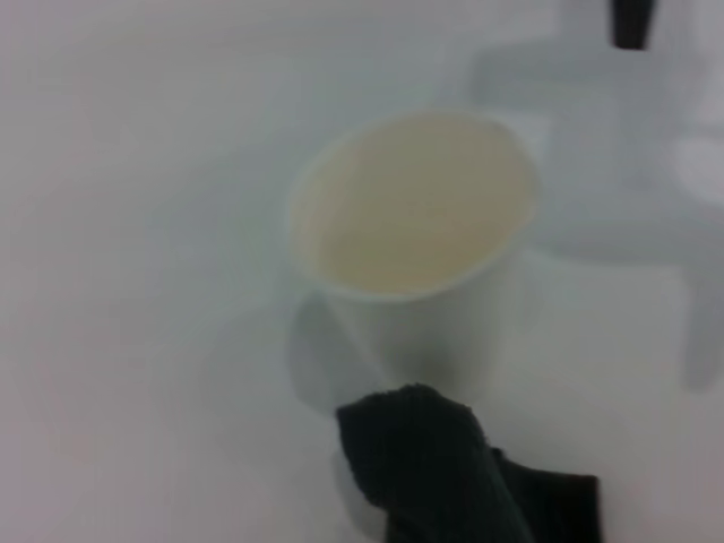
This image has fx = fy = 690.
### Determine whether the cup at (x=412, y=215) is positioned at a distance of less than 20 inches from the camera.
yes

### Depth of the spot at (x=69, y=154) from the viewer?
~15.0 inches

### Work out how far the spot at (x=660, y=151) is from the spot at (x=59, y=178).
~11.6 inches

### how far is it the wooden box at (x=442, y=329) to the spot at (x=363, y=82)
no wooden box in view

